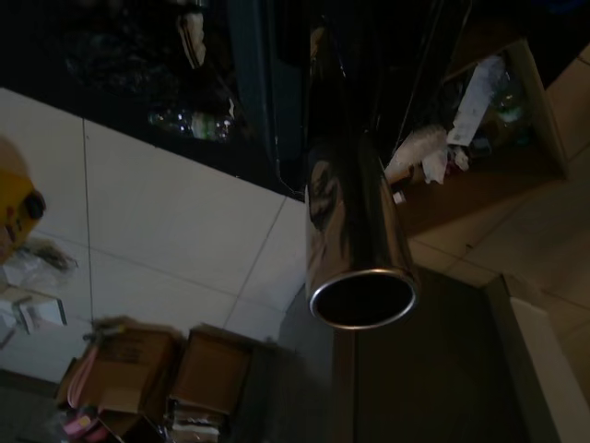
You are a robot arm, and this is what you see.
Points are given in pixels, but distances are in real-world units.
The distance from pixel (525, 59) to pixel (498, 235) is 483 millimetres.
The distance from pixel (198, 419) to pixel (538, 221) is 1118 millimetres.
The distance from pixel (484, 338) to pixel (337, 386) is 424 millimetres.
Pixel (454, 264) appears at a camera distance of 932 millimetres.
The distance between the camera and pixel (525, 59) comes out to 479 millimetres.
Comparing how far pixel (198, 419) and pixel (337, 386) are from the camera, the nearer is pixel (337, 386).
